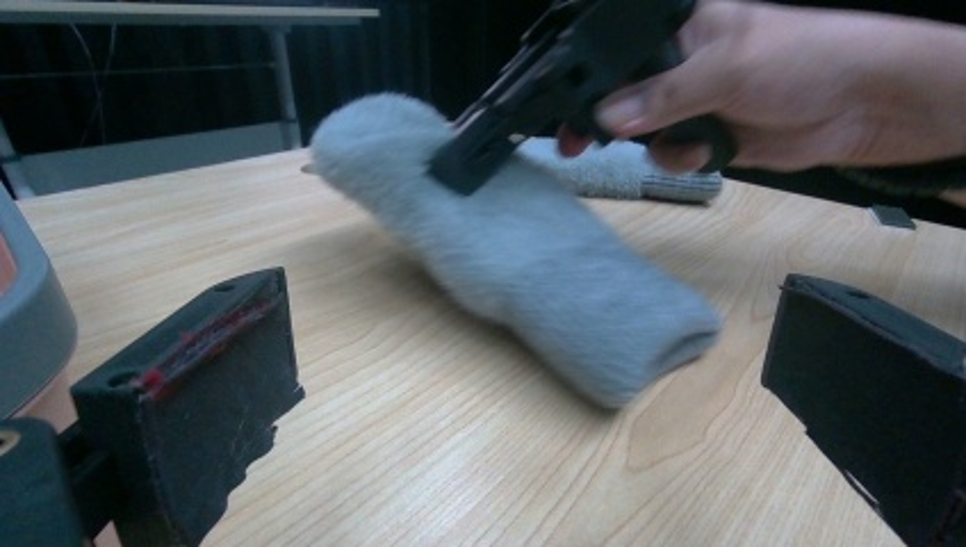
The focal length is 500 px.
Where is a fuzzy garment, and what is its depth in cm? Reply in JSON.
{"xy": [527, 258], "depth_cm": 21.2}
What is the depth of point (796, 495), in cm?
15.6
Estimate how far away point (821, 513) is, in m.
0.150
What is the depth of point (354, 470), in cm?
16.3
